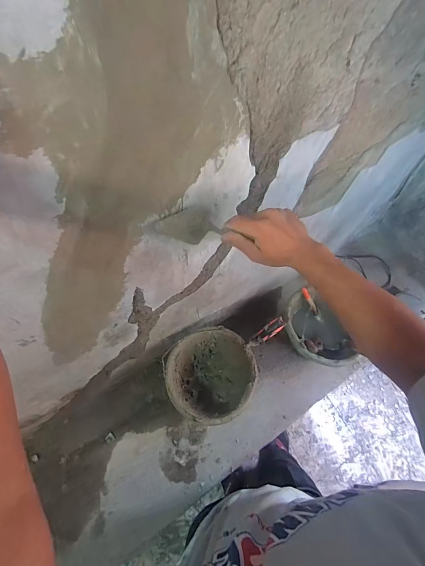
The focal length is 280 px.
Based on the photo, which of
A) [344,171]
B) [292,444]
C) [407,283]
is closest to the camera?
[344,171]

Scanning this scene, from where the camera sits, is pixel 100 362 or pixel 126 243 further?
pixel 100 362

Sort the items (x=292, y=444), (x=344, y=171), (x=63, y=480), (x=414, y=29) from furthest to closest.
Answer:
(x=292, y=444) > (x=63, y=480) > (x=344, y=171) > (x=414, y=29)

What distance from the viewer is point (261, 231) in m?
0.43

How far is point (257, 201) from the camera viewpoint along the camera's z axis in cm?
57.2

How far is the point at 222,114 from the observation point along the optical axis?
14.26 inches

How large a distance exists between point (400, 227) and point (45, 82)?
1.24 meters

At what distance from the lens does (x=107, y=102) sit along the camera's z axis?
28.0 centimetres

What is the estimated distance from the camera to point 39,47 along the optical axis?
0.23 meters

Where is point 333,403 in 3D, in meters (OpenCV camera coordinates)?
(0.624, 0.624, 1.458)

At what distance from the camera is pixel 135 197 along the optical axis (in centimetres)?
39.5

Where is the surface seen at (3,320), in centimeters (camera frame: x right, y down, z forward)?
(-32.9, 5.9, 44.4)

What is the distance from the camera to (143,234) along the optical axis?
0.46 meters

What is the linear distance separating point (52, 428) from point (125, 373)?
0.26 meters

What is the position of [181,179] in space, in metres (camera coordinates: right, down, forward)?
(-0.045, -0.149, 0.407)

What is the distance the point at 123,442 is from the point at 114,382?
0.18 meters

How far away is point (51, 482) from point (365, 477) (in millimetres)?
1319

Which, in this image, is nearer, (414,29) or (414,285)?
(414,29)

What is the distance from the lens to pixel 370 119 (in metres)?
0.58

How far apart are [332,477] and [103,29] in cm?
168.8

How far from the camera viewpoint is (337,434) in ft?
4.59

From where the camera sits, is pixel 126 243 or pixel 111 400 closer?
pixel 126 243

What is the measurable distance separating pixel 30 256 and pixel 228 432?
2.446ft
